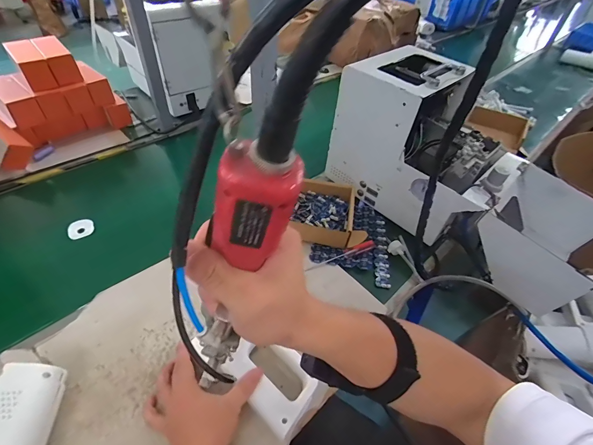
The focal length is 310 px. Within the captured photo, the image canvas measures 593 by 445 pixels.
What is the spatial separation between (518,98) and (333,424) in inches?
63.21

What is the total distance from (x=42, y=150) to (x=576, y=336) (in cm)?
128.6

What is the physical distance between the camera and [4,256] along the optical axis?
2.272 feet

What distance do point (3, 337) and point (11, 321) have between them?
0.034 metres

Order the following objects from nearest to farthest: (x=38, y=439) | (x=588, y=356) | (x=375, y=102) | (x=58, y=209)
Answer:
(x=38, y=439), (x=375, y=102), (x=588, y=356), (x=58, y=209)

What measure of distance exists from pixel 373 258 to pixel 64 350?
0.526 m

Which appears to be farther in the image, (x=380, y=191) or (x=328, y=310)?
(x=380, y=191)

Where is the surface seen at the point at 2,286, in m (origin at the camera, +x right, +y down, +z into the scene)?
(-0.643, 0.141, 0.675)

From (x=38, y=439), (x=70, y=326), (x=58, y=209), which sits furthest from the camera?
(x=58, y=209)

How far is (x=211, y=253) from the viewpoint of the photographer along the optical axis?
186 mm

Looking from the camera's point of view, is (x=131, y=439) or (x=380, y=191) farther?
(x=380, y=191)

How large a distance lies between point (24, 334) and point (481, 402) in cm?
86.4

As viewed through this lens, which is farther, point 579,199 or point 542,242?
point 542,242

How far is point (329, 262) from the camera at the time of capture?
59.2cm

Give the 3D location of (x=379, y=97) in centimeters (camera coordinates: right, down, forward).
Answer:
(14.8, -22.4, 55.1)

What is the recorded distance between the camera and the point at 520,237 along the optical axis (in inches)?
19.45

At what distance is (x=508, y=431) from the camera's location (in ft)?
0.863

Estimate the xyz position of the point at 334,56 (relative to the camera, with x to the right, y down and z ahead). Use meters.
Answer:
(0.155, -0.679, 1.262)

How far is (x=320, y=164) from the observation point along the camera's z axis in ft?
2.469

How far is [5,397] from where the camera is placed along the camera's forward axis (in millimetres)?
352

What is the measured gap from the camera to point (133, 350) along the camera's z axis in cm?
45.9

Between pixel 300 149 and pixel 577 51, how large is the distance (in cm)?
225.2

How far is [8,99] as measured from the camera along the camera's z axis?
70.1 cm
